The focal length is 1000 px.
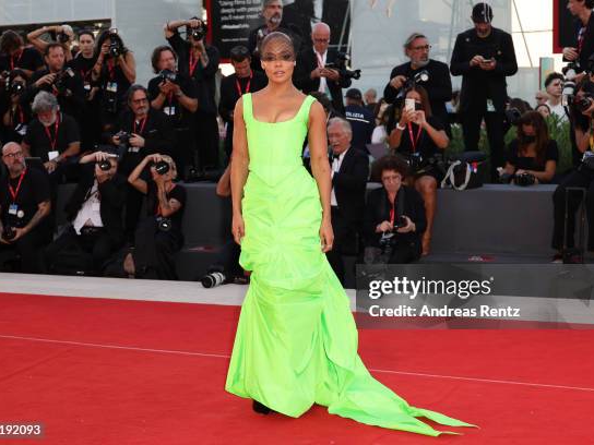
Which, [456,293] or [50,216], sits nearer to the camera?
[456,293]

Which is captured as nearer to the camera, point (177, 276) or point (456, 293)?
point (456, 293)

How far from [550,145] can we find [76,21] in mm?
6673

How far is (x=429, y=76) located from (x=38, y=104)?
3.41 meters

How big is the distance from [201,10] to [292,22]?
5.12ft

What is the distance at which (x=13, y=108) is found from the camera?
31.2 feet

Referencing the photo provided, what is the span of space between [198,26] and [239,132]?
15.5ft

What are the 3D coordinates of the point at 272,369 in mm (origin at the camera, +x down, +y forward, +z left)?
(564, 3834, 94)

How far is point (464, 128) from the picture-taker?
8.06m

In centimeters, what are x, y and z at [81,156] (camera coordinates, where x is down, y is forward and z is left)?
(-60, 912, 197)

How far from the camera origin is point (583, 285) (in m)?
6.24

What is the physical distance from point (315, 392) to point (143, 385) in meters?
0.93

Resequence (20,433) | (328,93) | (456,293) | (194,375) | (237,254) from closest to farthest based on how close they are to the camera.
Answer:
(20,433)
(194,375)
(456,293)
(237,254)
(328,93)

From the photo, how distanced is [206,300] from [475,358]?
2257 mm

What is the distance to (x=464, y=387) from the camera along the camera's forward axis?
4.34 meters

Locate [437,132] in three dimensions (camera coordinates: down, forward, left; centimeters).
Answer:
(-66, 734, -103)

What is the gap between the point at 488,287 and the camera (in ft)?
20.3

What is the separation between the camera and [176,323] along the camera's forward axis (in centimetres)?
591

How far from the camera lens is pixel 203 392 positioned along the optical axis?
14.3 feet

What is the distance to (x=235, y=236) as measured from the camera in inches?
160

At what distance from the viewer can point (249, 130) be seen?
3.94 meters

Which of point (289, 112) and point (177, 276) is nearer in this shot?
point (289, 112)

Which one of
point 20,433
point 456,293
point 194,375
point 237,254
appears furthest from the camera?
point 237,254
